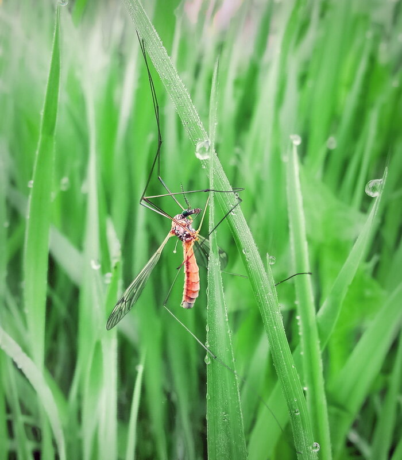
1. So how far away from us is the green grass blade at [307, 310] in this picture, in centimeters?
8.4
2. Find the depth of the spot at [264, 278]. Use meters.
0.079
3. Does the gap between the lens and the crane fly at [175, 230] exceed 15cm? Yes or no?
No
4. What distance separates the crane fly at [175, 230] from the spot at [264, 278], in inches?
0.8
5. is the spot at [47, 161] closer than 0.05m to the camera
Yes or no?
No
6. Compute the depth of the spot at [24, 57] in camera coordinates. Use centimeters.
9.5
